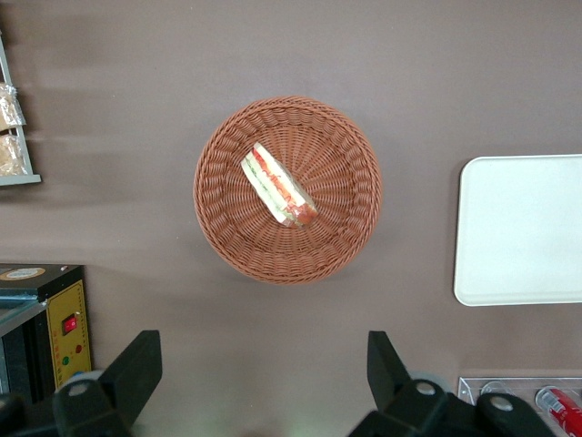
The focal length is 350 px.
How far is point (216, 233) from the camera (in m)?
0.571
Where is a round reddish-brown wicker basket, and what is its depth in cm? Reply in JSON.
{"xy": [219, 219], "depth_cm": 58.2}
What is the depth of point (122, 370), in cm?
11.5
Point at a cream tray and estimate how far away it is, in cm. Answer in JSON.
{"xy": [523, 228], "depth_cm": 61.6}
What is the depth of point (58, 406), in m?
0.097
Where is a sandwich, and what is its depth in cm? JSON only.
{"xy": [277, 187], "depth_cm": 49.9}
